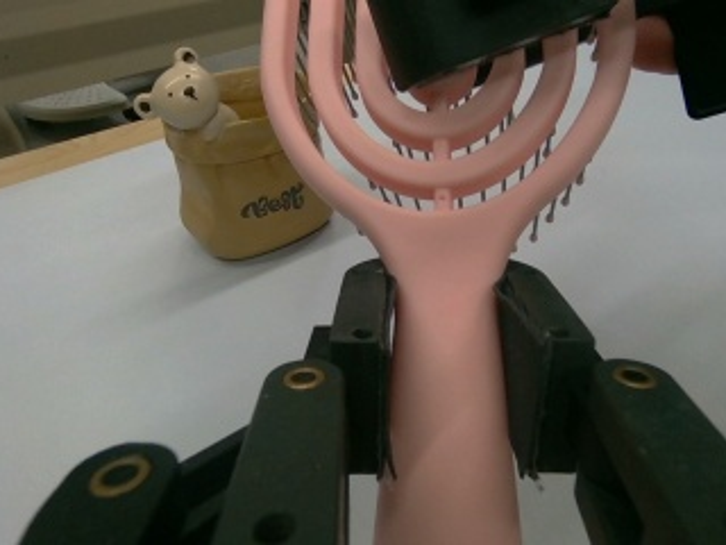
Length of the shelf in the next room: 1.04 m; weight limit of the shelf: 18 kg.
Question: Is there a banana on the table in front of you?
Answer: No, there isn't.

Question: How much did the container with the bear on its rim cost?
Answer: I can't tell from the photo.

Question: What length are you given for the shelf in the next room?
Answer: 1.04 m

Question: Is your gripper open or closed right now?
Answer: It is partly open, with its fingers on either side of a pink handle.

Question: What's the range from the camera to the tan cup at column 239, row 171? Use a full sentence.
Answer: The range from the camera to the tan cup at column 239, row 171 is 237 mm.

